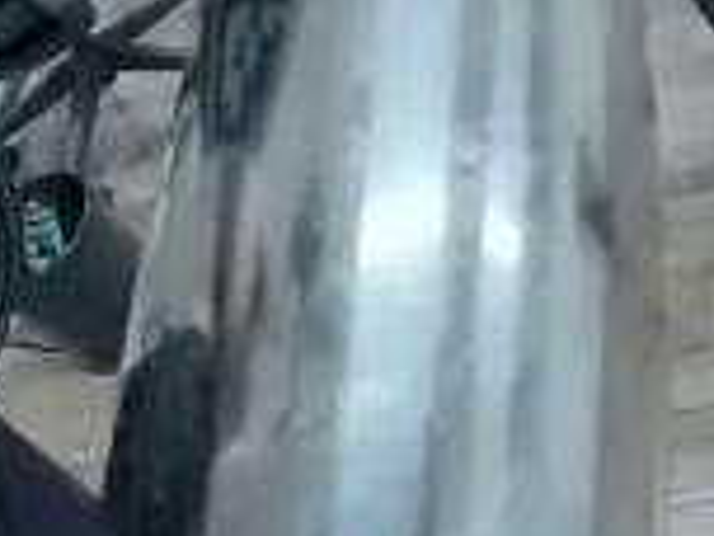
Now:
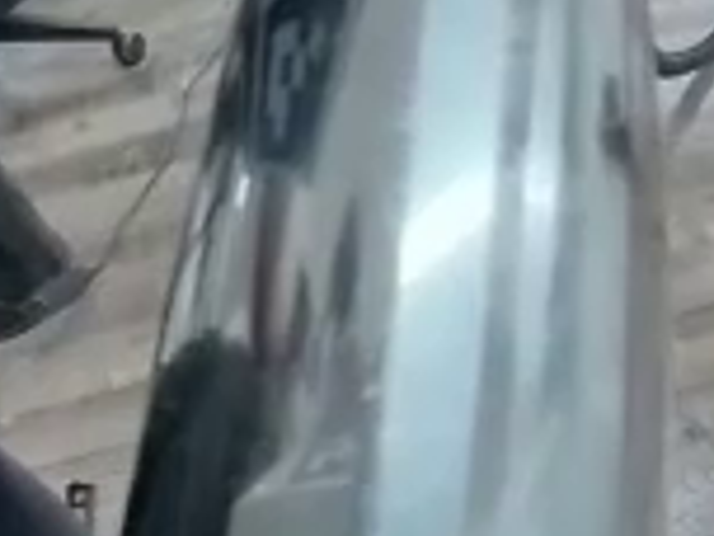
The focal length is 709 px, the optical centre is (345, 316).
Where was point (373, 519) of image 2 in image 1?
moved
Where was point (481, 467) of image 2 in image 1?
moved
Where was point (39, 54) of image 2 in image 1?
[165, 80]
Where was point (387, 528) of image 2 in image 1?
moved
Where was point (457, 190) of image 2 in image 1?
moved
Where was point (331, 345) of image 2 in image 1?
moved
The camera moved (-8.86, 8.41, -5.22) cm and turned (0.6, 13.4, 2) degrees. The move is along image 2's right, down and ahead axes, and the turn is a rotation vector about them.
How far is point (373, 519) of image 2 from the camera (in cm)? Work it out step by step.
Same point in image 1: it moved, so can't triangulate
Estimated depth ≈ 6.4 cm
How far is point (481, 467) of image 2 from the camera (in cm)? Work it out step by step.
Same point in image 1: it moved, so can't triangulate
Estimated depth ≈ 6.4 cm
